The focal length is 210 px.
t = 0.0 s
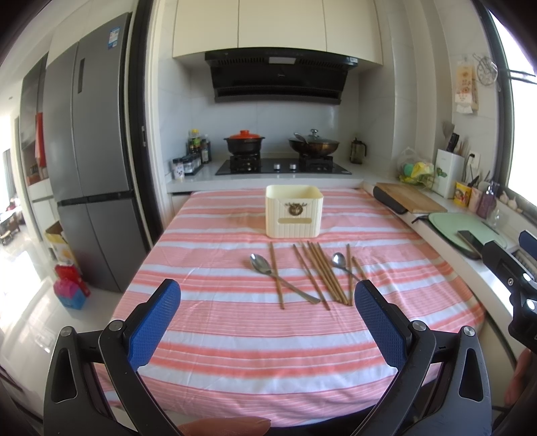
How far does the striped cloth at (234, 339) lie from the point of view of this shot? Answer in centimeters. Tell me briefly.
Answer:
That's 31.4 cm.
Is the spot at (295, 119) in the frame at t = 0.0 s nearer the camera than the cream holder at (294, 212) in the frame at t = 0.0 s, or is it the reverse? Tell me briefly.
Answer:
The cream holder at (294, 212) in the frame at t = 0.0 s is in front.
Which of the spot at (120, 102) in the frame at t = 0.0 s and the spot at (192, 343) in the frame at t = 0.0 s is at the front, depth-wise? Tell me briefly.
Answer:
The nearer one is the spot at (192, 343) in the frame at t = 0.0 s.
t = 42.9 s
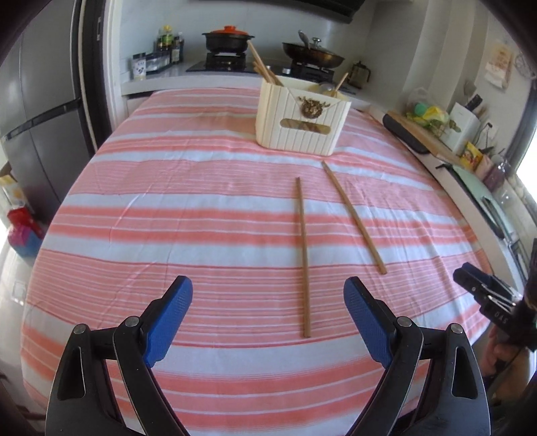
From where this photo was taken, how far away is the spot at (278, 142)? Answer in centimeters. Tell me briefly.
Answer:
The camera is 36.9 cm from the spot at (278, 142).
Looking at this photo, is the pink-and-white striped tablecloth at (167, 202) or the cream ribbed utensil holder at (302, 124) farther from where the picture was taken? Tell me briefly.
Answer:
The farther one is the cream ribbed utensil holder.
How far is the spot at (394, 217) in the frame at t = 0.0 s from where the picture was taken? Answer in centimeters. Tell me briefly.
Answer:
Maybe 73.1 cm.
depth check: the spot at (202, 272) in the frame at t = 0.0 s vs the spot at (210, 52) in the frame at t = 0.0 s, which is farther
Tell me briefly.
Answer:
The spot at (210, 52) in the frame at t = 0.0 s is further.
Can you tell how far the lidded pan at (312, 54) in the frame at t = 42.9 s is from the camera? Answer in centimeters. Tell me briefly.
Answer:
Around 69.1 cm.
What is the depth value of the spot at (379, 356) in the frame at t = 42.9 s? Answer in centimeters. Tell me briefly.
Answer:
Around 6.1 cm.
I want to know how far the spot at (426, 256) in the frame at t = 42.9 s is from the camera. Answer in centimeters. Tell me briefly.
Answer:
Somewhere near 26.7 cm.
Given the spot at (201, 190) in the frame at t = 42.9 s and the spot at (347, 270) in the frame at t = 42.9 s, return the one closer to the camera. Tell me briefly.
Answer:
That's the spot at (347, 270) in the frame at t = 42.9 s.
